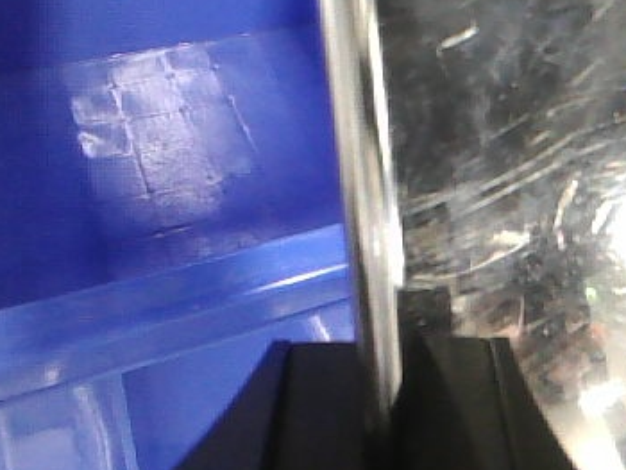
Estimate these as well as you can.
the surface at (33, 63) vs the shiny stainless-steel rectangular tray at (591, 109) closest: the shiny stainless-steel rectangular tray at (591, 109)
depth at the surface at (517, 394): 10.0 cm
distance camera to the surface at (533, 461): 8.7 cm
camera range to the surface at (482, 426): 9.2 cm
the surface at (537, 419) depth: 9.4 cm
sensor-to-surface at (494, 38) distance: 13.6 cm
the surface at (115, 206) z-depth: 48.2 cm
